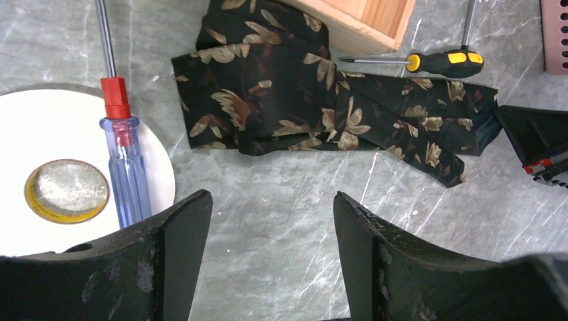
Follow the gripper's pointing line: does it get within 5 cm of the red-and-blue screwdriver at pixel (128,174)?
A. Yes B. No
B. No
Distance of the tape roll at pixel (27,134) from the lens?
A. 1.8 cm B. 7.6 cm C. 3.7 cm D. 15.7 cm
D. 15.7 cm
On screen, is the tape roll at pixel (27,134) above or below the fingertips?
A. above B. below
A. above
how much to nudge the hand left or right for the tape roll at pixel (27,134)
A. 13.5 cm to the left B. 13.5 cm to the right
A. 13.5 cm to the left
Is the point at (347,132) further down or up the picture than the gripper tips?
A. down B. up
B. up
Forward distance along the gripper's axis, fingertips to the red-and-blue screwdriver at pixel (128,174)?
1.9 cm
